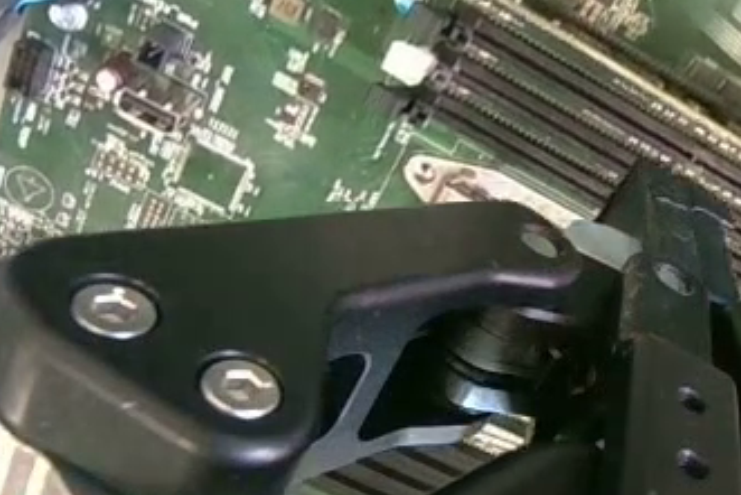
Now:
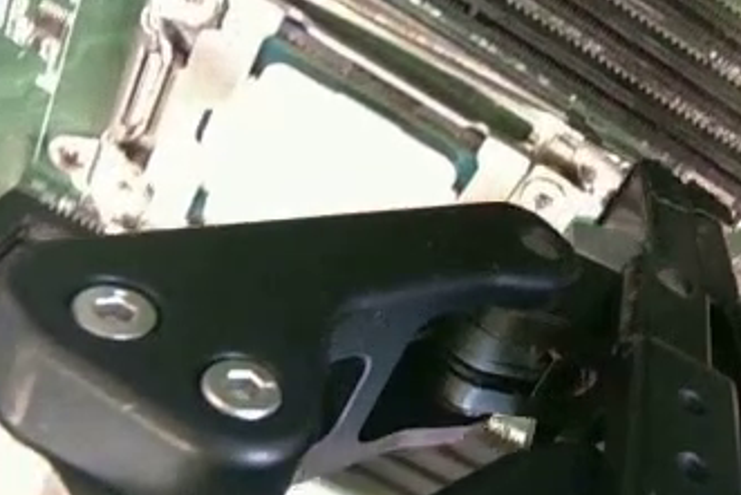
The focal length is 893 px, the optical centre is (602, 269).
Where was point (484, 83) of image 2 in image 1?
hidden
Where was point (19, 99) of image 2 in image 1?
hidden
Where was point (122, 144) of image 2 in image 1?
hidden
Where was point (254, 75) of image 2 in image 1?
hidden
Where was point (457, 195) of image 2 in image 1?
hidden
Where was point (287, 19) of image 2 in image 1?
hidden
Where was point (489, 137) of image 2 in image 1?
hidden
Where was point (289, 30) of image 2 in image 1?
hidden
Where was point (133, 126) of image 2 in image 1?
hidden
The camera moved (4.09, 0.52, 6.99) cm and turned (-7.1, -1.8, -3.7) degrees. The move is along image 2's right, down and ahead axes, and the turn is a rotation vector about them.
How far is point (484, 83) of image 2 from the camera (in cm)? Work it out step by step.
In image 1: hidden, so can't triangulate
Depth by eye ≈ 15.8 cm
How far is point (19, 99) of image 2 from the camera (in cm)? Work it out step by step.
In image 1: hidden, so can't triangulate
Depth by eye ≈ 17.1 cm
